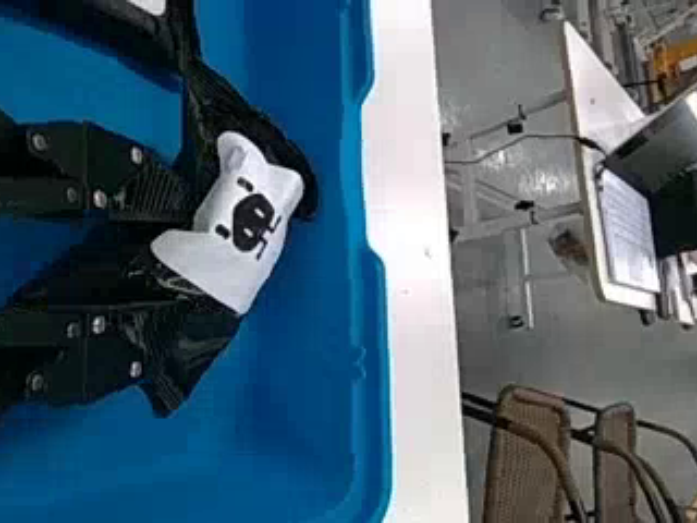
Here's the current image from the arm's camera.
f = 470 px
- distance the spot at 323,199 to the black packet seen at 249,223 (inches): 1.9
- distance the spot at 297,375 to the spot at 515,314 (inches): 82.2
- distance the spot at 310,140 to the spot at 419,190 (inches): 6.7
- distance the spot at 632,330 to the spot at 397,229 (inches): 156.4
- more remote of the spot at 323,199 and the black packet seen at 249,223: spot at 323,199
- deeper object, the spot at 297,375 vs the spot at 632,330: spot at 632,330
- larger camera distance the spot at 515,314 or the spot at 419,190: spot at 515,314
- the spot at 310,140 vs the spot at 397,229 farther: spot at 397,229
